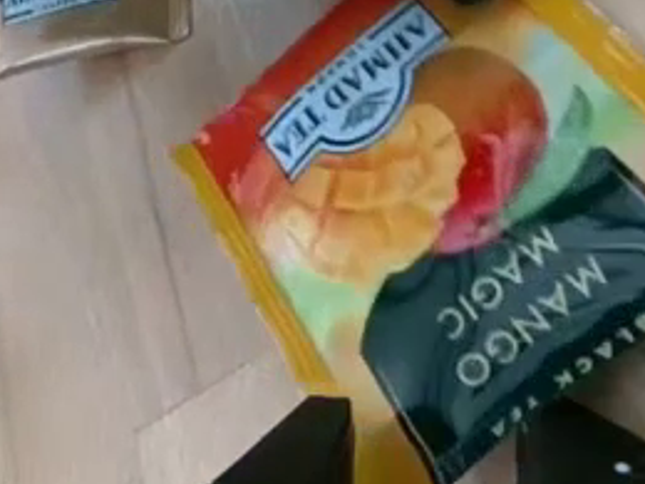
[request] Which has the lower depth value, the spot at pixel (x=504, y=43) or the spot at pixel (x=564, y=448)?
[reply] spot at pixel (x=564, y=448)
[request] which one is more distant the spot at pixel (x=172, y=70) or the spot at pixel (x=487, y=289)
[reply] spot at pixel (x=172, y=70)
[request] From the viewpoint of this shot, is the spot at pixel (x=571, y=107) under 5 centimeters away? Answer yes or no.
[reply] no
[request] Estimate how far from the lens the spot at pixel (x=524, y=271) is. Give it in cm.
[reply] 10.0
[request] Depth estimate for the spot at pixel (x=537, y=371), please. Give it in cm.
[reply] 9.7
